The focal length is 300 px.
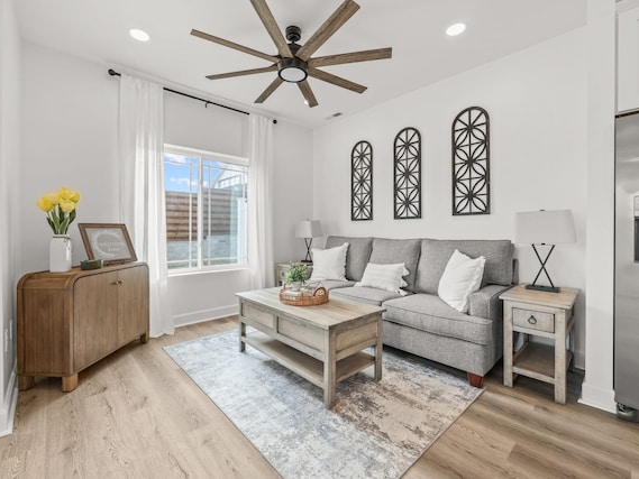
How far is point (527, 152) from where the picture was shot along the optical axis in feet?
9.48

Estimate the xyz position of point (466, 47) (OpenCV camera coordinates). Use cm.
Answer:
(135, -177, 282)

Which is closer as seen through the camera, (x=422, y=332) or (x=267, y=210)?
(x=422, y=332)

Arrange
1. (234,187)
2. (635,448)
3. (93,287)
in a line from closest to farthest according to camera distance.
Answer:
(635,448) → (93,287) → (234,187)

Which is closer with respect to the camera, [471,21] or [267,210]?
[471,21]

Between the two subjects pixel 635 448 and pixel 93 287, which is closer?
pixel 635 448

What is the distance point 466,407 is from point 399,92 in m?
3.40

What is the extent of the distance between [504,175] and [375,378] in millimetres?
2294

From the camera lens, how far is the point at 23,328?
214cm

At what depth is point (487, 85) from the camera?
3125 mm

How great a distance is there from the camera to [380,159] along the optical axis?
4143 mm

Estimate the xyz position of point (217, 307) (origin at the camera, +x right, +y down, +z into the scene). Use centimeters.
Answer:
(-138, 92, 405)

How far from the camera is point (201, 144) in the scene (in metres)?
3.85

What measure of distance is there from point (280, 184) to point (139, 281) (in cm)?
243

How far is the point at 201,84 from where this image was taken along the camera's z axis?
350 centimetres

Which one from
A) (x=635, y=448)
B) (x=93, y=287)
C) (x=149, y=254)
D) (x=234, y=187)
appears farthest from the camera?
(x=234, y=187)

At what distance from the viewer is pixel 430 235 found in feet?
11.8

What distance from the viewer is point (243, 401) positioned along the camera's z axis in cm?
211

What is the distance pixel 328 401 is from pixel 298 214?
130 inches

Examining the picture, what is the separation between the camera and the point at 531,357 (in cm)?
248

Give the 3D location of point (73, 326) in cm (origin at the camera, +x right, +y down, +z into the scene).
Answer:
(-182, 65, 221)

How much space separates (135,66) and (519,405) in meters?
4.52

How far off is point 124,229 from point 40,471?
6.85ft
